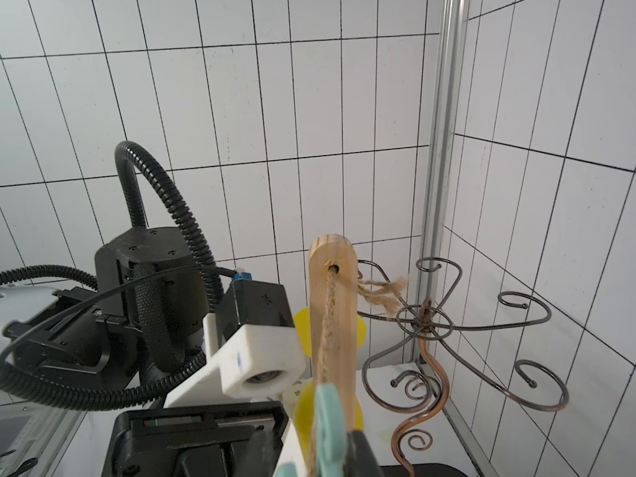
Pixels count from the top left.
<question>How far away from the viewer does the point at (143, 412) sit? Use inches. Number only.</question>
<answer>7.1</answer>
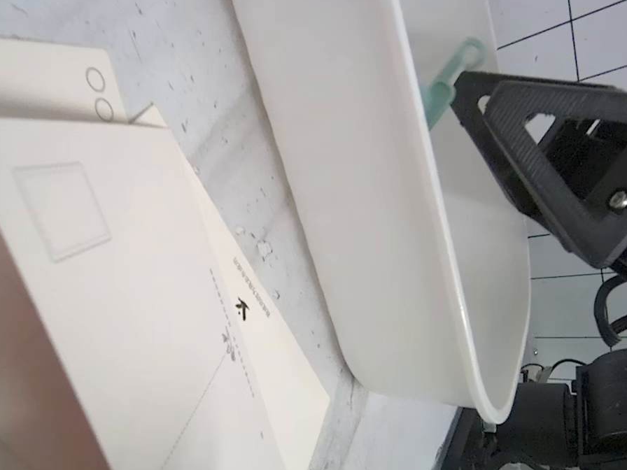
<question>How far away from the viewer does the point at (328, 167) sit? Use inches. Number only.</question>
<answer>7.5</answer>
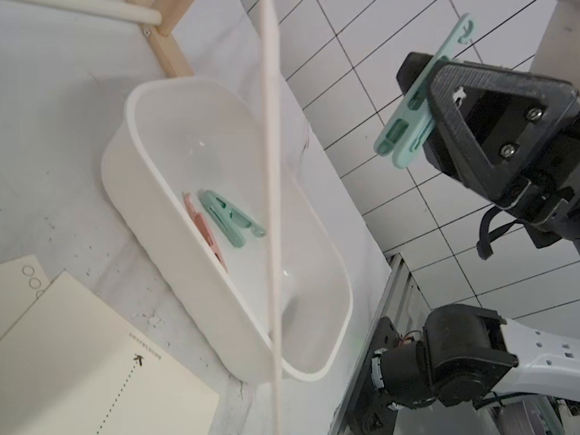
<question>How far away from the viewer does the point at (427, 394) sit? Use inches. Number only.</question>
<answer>16.5</answer>
